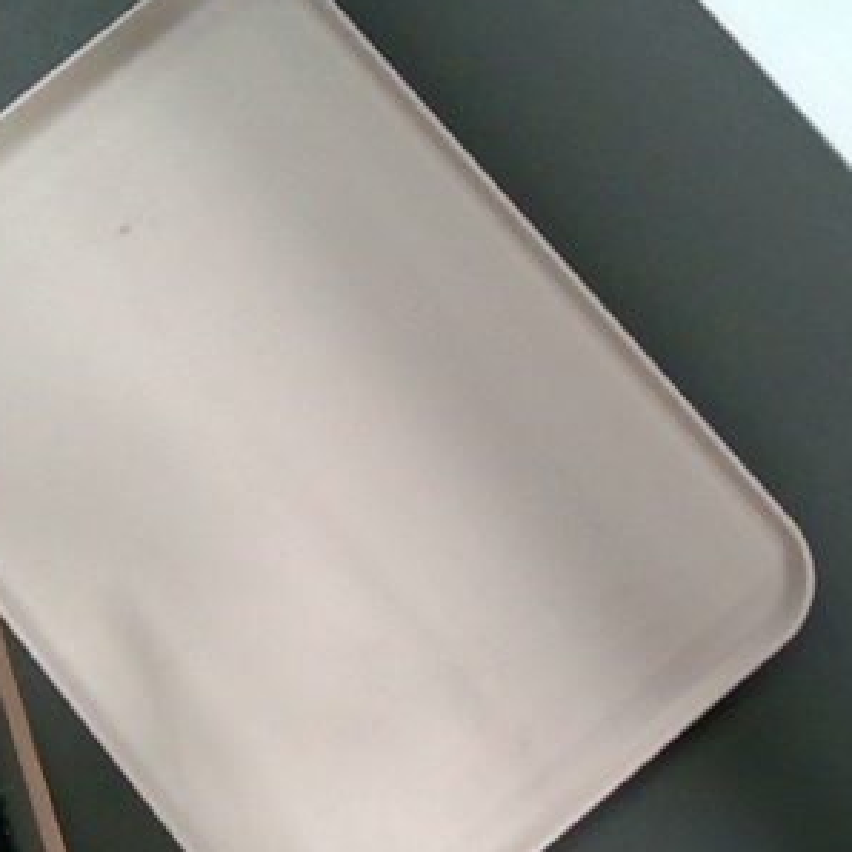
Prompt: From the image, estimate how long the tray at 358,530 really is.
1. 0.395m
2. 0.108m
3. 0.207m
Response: 1

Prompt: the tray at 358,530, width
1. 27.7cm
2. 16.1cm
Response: 1

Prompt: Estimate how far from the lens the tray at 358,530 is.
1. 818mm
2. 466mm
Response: 2

